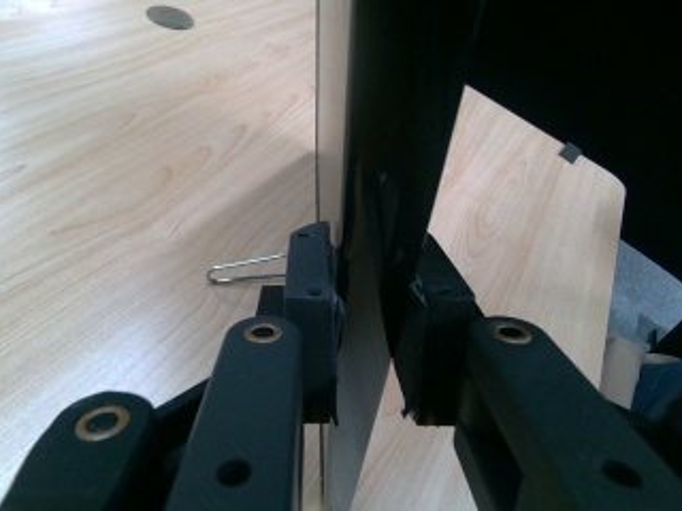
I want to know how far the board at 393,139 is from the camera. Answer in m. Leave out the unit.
0.069
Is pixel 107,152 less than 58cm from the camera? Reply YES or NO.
YES.
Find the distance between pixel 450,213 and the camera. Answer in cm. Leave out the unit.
42.8
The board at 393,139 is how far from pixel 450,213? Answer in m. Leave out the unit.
0.372
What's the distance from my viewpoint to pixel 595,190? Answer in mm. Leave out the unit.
558
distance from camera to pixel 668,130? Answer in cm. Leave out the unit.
105.6
